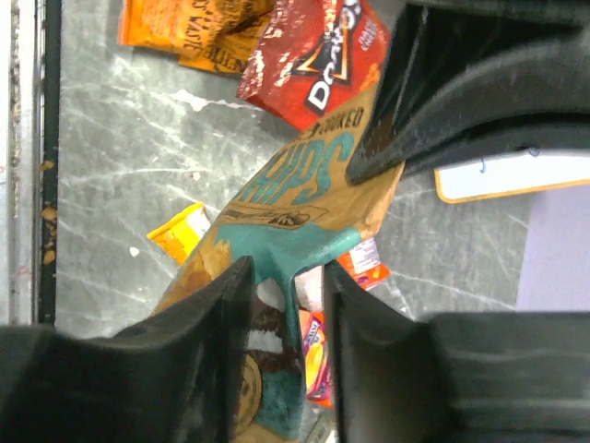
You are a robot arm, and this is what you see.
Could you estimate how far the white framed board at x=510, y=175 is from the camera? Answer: Roughly 49.4 cm.
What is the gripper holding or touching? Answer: A tan and teal chip bag.
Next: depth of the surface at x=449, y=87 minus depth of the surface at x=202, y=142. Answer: Roughly -29.7 cm.
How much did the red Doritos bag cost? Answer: Can't tell from the photo.
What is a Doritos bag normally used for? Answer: Holding tortilla chips.
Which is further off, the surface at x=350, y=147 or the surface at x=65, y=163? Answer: The surface at x=65, y=163.
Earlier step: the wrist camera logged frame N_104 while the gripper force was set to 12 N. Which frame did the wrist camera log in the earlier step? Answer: The wrist camera logged frame N_104.
